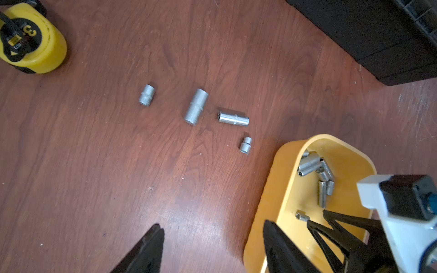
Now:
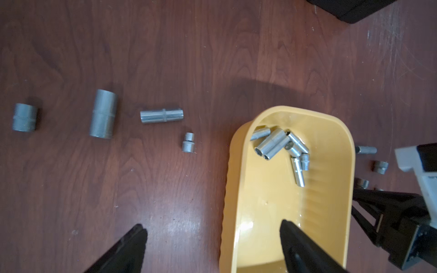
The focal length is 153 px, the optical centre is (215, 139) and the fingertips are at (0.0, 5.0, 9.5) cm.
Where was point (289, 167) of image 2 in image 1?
[315, 187]
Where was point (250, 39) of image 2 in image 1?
[306, 78]
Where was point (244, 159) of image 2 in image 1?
[294, 171]
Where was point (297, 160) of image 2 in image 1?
[323, 184]
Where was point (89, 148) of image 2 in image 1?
[177, 129]
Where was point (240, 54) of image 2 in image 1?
[296, 88]
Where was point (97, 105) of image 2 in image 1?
[195, 99]
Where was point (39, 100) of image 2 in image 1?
[155, 86]
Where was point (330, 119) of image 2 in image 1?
[362, 157]
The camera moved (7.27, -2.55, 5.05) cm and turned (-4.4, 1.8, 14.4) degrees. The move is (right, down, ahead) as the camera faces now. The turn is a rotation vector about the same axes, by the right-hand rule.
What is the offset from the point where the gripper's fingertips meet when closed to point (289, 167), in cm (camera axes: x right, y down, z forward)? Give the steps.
Match in image 1: (315, 187)
Lens distortion: small
Without the rotation = (315, 187) rotated by (4.4, -1.8, -14.4) degrees = (314, 149)
Disparity in x = 314 - 289 = 25 px
Pixels from centre = 314 - 215 = 99 px
Depth = (focal length * move right - pixels from centre * move ahead) / disparity = (153 * 7.27 - 99 * 5.05) / 25 = (1112.31 - 499.95) / 25 = 612.36 / 25 = 24.5 cm
Right of the camera ≈ 11.8 cm
Down from the camera ≈ 4.1 cm
From the fingertips = (right, down, depth) - fingertips = (11.8, 4.1, 24.5) - (0.0, 5.0, 9.5) = (11.8, -0.9, 15.0) cm
If I closed now, would that point be between the fingertips? no
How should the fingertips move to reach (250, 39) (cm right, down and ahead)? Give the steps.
Match in image 1: (306, 78)
Lens distortion: small
Without the rotation = (306, 78) rotated by (4.4, -1.8, -14.4) degrees = (283, 44)
Disparity in x = 283 - 250 = 33 px
Pixels from centre = 283 - 215 = 68 px
Depth = (focal length * move right - pixels from centre * move ahead) / disparity = (153 * 7.27 - 68 * 5.05) / 33 = (1112.31 - 343.4) / 33 = 768.91 / 33 = 23.3 cm
Right of the camera ≈ 5.3 cm
Down from the camera ≈ -14.4 cm
From the fingertips = (right, down, depth) - fingertips = (5.3, -14.4, 23.3) - (0.0, 5.0, 9.5) = (5.3, -19.4, 13.8) cm
If I closed now, would that point be between the fingertips? no
